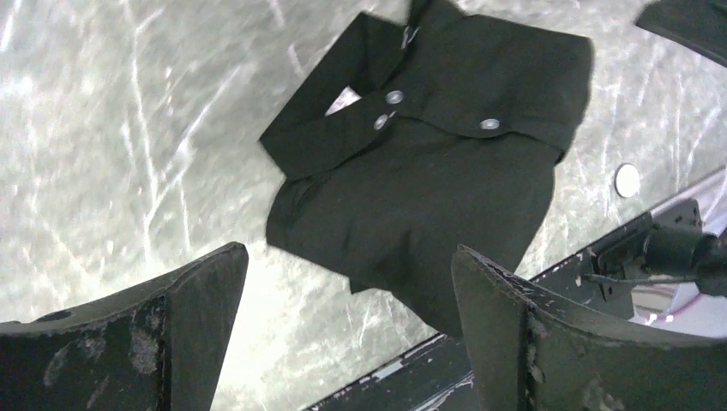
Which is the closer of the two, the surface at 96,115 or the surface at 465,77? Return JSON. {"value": "surface at 96,115"}
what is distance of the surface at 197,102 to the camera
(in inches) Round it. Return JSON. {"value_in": 12}
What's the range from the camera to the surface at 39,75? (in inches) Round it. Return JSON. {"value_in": 10}
